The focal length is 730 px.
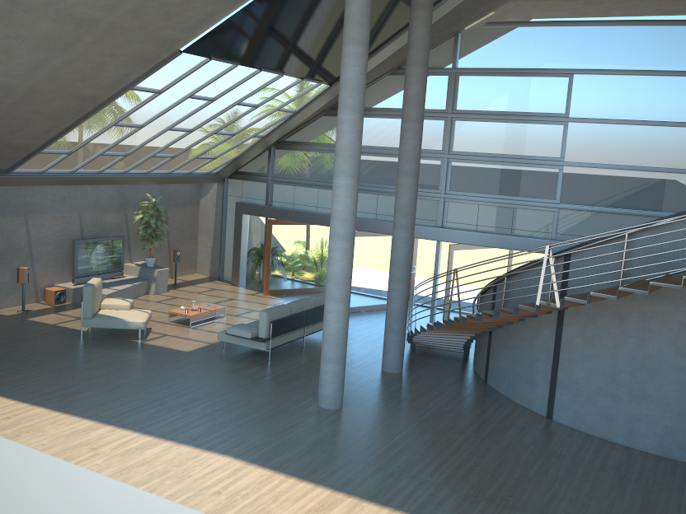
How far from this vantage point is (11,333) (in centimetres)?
1361

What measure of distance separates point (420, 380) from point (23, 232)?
9173mm

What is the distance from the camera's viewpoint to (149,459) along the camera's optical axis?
28.7 ft

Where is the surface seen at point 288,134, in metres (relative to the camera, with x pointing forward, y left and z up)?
(18.46, 1.39, 3.10)

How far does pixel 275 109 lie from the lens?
635 inches

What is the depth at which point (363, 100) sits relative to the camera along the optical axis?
10.4m

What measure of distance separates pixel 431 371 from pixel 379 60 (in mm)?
6601

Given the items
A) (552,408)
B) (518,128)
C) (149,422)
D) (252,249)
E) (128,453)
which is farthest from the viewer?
(252,249)

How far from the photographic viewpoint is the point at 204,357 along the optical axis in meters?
13.0

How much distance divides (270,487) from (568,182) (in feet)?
32.2

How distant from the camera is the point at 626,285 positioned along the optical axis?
9.28 meters

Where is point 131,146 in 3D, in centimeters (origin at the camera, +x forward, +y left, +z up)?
(1489, 436, 229)

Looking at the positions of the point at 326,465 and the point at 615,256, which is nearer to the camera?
the point at 326,465

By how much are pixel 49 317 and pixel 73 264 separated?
1891 mm

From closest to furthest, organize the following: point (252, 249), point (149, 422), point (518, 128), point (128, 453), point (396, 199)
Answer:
point (128, 453), point (149, 422), point (396, 199), point (518, 128), point (252, 249)

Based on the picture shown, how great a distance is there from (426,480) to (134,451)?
3563 mm

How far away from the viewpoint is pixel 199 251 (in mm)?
21028

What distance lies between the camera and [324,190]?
710 inches

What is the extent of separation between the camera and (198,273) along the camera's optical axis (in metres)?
21.1

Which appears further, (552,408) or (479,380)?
(479,380)

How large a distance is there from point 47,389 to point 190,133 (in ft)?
21.8

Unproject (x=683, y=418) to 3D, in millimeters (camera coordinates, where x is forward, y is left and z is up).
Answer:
(9957, -4516, -2142)

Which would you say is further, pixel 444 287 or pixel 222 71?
pixel 444 287
